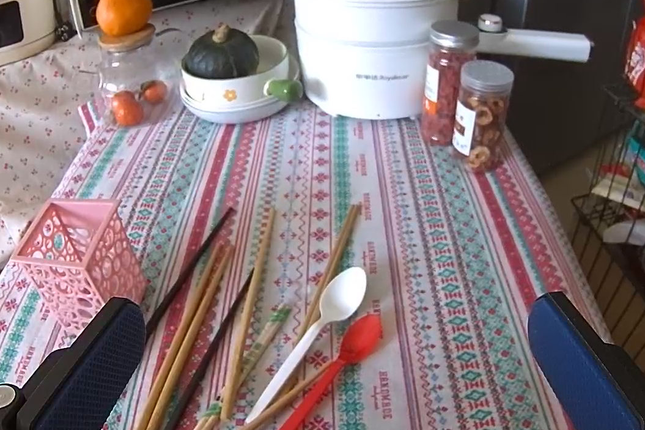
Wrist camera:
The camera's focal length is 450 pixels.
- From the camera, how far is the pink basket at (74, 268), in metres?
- 0.275 m
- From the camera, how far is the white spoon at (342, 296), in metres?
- 0.371 m
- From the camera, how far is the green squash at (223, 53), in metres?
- 0.578 m
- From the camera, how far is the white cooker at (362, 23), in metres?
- 0.517 m
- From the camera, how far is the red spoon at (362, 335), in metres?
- 0.338 m
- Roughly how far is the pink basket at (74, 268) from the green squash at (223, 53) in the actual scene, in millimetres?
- 376 mm
